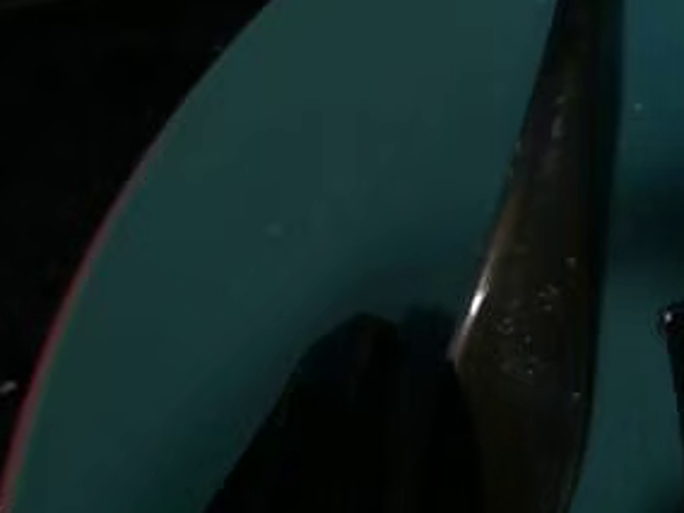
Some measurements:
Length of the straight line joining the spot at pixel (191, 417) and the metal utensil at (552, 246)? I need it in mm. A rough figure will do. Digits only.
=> 45
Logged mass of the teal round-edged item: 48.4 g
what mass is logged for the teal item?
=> 48.4 g
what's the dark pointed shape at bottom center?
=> Probably a gripper finger
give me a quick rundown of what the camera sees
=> It's a very dim close-up of a teal, round-edged surface like a plate, with a reddish rim on the left. A long, shiny utensil-like object with small specks or droplets lies across it. A dark pointed shape comes in from the bottom, probably a gripper finger, and the area beyond the rim is nearly black.
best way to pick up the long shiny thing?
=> Grip it across its narrow width.
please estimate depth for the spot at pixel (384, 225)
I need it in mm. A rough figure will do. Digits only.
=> 116
